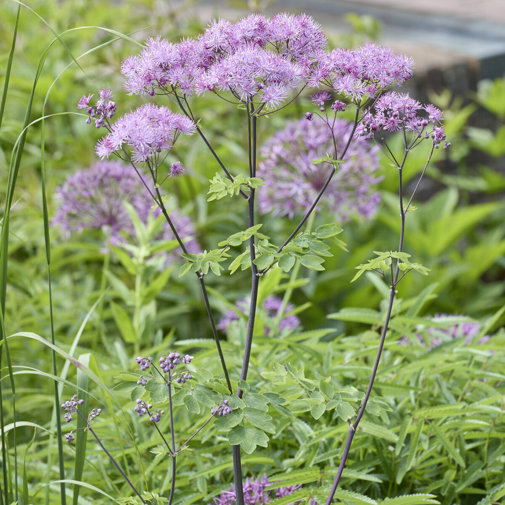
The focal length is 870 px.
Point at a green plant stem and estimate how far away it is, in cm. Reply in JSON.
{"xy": [381, 340], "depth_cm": 60.6}
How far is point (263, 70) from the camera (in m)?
0.570
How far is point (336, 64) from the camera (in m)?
0.592
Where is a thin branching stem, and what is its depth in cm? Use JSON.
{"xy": [199, 278], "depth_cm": 59.9}
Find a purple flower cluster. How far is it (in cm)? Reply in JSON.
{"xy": [232, 59], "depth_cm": 57.2}
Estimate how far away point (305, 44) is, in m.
0.602
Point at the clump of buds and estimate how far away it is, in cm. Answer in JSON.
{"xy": [74, 409], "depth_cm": 61.8}
